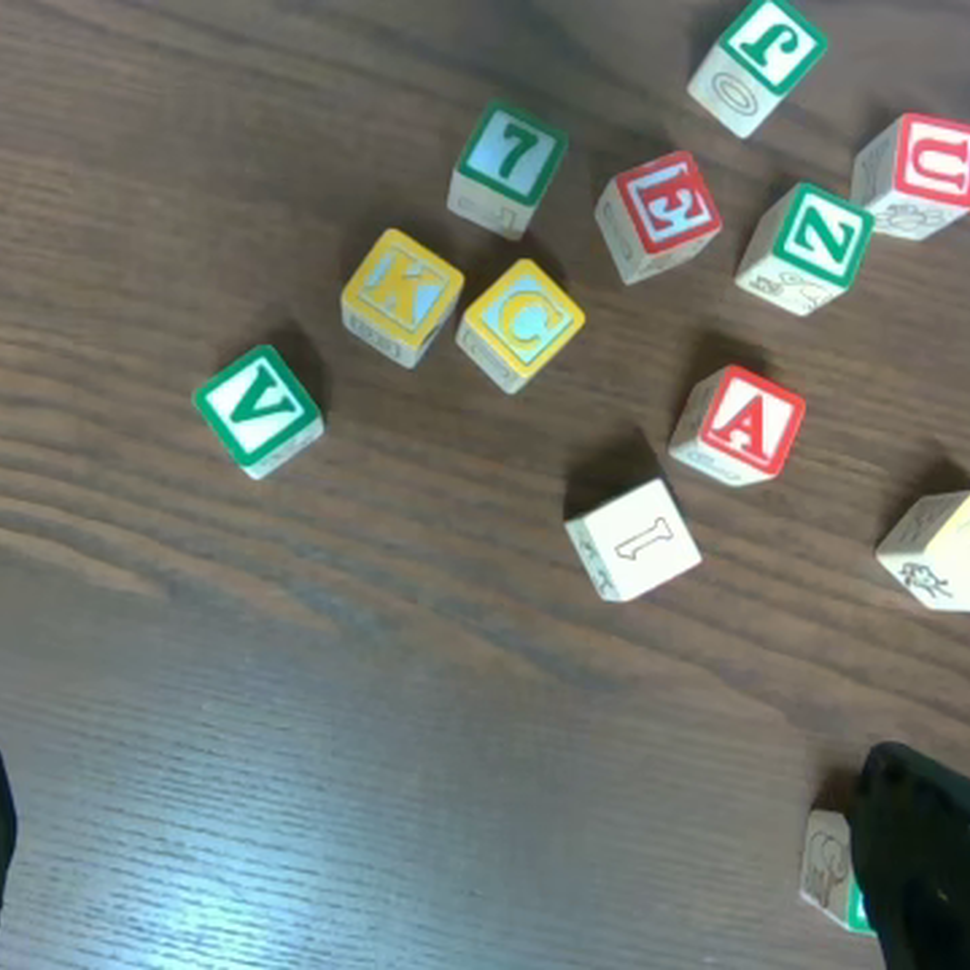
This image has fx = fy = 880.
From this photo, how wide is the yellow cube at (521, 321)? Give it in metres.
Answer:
0.037 m
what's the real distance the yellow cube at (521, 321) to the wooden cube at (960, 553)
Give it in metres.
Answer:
0.163 m
